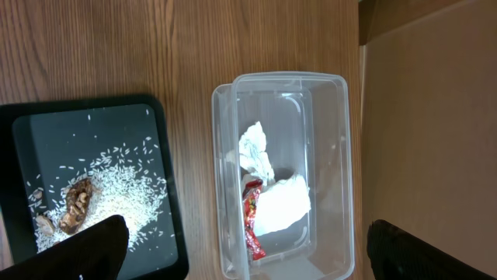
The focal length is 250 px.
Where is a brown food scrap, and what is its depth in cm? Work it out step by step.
Location: (76, 204)
Endpoints: (68, 234), (83, 178)
Size in the image = sqrt((83 - 68)^2 + (234 - 178)^2) = 58 px
True size: about 7.4 cm
Depth = focal length * true size / size in the image = 250 * 7.4 / 58 = 31.9 cm
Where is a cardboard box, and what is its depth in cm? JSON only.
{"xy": [435, 117], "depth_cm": 43.4}
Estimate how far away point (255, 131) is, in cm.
41.6
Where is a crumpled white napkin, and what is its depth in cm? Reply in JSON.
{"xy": [283, 204], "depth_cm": 41.7}
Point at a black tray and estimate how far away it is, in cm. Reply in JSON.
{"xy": [22, 133], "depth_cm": 30.8}
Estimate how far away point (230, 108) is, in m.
0.332
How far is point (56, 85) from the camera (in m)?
0.322
